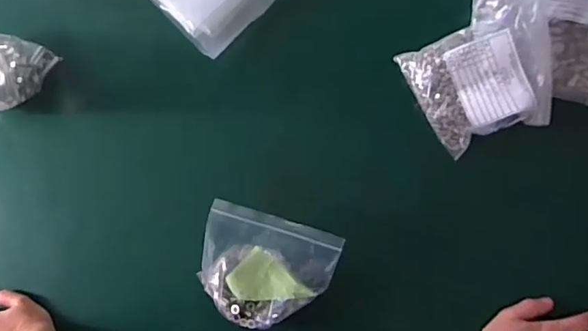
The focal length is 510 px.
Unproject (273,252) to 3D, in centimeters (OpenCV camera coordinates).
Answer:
(-2.5, 9.7, 57.0)

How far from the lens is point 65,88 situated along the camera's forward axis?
0.721 meters

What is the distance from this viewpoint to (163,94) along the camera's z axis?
79.6 cm

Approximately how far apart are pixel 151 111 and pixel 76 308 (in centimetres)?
32.7

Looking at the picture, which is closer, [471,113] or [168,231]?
[471,113]

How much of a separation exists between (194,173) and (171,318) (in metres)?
0.238

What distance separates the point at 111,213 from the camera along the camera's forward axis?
30.85 inches

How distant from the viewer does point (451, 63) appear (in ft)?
2.016

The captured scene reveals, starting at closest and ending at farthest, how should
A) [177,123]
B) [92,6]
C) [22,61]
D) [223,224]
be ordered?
[223,224]
[22,61]
[92,6]
[177,123]

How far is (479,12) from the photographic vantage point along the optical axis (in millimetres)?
636

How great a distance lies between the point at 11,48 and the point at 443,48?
539 millimetres

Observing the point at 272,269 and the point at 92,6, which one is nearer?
the point at 272,269

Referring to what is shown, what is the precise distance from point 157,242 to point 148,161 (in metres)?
0.135

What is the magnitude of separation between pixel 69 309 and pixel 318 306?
0.388 meters

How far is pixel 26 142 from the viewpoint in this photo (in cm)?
70.0

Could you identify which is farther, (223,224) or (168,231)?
(168,231)

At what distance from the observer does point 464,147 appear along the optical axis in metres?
0.633

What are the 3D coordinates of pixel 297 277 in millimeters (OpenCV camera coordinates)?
(1, 124, 567)

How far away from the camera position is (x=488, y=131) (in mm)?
612

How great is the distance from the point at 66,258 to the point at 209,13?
0.425 metres

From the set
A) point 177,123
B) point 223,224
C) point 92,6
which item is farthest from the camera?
point 177,123

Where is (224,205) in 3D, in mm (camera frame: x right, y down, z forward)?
(-79, 44, 563)

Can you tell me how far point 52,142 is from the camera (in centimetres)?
72.7
